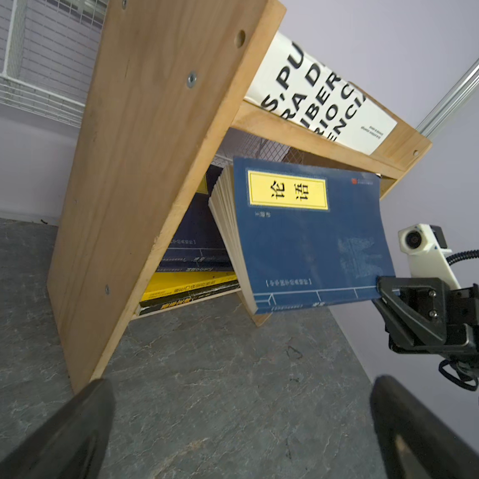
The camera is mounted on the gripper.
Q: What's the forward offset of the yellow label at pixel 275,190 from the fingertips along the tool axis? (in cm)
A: Approx. 18.8 centimetres.
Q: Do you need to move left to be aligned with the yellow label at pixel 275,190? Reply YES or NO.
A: NO
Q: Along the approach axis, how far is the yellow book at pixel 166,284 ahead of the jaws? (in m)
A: 0.184 metres more.
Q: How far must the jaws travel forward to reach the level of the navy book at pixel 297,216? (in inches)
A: The navy book at pixel 297,216 is 7.2 inches ahead.
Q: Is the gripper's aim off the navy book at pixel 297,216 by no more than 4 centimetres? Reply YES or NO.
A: NO
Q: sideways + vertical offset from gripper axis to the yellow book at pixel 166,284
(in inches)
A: It's 2.8 inches to the left and 3.5 inches down in the gripper's frame.
